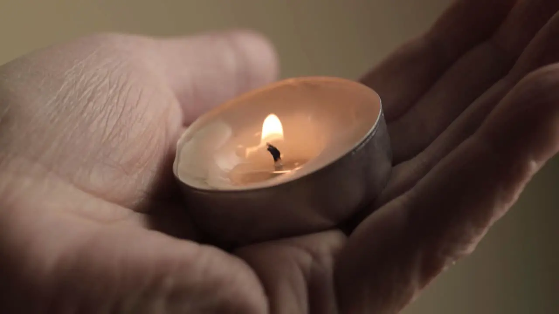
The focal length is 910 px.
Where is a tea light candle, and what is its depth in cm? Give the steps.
Position in the image: (284, 159)
Edge pixels: (185, 192), (384, 125)
Size in the image = sqrt((384 - 185)**2 + (192 - 125)**2) = 210 px
True size ~ 3.7 cm
Distance = focal length * true size / size in the image = 910 * 3.7 / 210 = 16.0 cm
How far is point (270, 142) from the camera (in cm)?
16.6
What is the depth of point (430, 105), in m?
0.175
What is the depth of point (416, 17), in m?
0.231
